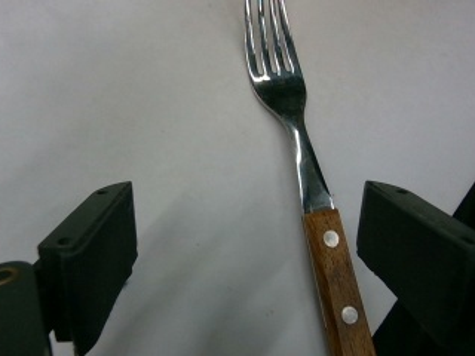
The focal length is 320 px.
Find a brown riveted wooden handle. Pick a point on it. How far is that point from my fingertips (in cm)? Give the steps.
Where the fingertips would meet: at (248, 199), depth ≈ 11.4 cm
Brown riveted wooden handle: at (349, 335), depth ≈ 11.0 cm
Ahead = object depth - fingertip depth = 11.0 - 11.4 = -0.4 cm
Right of the fingertips ≈ 3.4 cm
Down from the fingertips ≈ 4.7 cm
Distance = √(ahead² + right² + down²) = √((-0.4)² + 3.4² + 4.7²) = 5.8 cm
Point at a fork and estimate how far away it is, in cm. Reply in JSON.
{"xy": [275, 70], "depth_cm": 14.4}
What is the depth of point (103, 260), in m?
0.075
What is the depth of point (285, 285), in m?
0.122
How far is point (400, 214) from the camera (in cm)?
8.0
